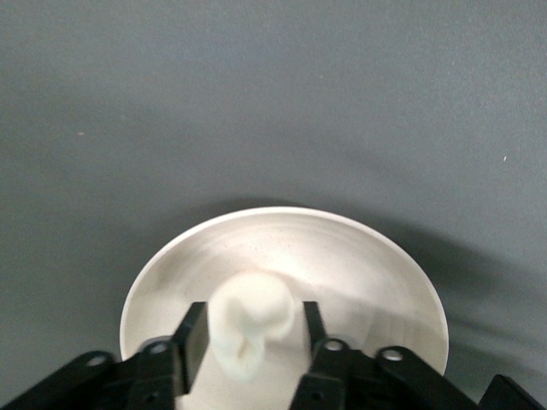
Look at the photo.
Ignoring sideways offset, the bun located at (249, 325) is ahead of the fingertips along the approach axis by five centimetres.
The plate located at (342, 256) lies roughly seven centimetres from the fingertips.
